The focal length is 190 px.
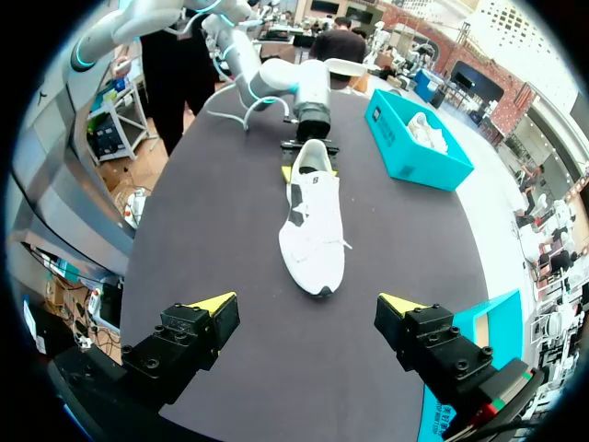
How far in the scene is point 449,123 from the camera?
10.545 feet

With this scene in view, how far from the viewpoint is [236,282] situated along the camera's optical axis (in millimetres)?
319

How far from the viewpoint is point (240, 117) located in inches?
21.78

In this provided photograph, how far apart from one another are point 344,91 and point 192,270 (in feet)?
6.620

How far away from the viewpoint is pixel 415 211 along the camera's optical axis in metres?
0.476

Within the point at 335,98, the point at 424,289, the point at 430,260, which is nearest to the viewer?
the point at 424,289

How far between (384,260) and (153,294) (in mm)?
481

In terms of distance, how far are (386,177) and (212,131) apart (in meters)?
0.549

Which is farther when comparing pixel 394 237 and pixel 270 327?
pixel 394 237

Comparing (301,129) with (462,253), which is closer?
(301,129)

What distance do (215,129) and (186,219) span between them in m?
0.330

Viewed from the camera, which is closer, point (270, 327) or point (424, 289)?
point (270, 327)

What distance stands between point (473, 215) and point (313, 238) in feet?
2.211

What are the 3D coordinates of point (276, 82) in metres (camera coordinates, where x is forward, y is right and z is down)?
(0.378, -0.078, -0.355)

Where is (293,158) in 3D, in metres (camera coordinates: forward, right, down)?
(0.415, -0.034, -0.151)

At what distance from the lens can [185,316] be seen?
0.064 metres

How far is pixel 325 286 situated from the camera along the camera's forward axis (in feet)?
0.940

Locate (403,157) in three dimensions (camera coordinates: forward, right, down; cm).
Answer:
(45.5, 25.7, -18.5)

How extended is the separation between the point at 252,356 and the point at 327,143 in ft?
1.519

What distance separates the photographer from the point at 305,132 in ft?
1.296

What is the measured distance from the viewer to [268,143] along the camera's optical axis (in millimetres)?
502

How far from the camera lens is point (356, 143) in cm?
57.2

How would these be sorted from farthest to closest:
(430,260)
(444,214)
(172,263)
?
(444,214)
(430,260)
(172,263)
